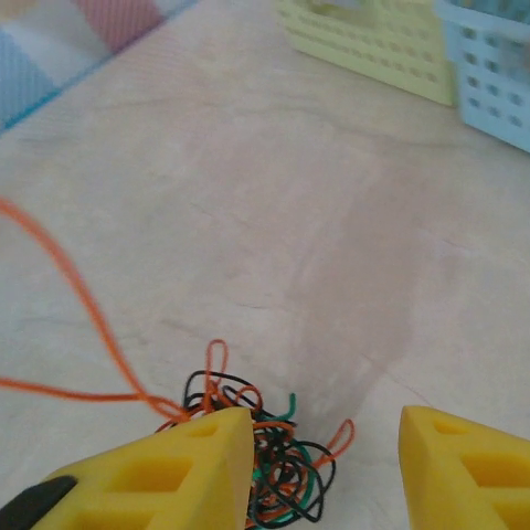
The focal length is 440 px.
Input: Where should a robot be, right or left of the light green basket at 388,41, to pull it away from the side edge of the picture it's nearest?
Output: Left.
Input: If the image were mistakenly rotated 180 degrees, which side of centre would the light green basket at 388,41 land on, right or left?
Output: Left.
